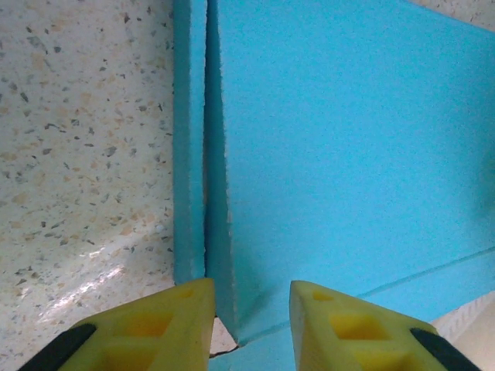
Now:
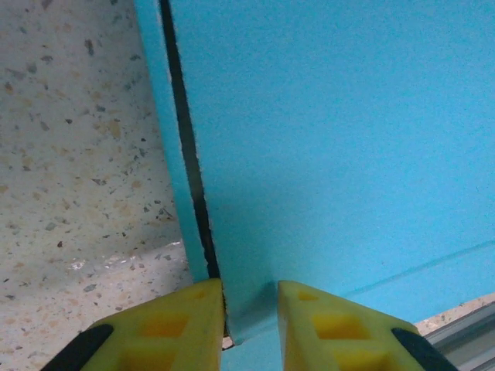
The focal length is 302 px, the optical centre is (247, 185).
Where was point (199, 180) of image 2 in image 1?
moved
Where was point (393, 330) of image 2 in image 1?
on the gripper
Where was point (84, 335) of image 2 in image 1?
on the gripper
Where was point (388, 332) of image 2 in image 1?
on the gripper
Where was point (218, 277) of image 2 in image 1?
on the gripper
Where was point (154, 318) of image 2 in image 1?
on the gripper
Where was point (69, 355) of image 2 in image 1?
on the gripper
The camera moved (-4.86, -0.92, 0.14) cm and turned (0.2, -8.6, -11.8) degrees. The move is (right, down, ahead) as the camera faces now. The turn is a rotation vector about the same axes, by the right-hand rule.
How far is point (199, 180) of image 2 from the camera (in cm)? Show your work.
Match in image 1: it moved, so can't triangulate
Depth by eye ~ 9.4 cm
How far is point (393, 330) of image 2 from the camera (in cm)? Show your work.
Match in image 1: it moves with the camera, so can't triangulate
Depth by eye ~ 6.1 cm
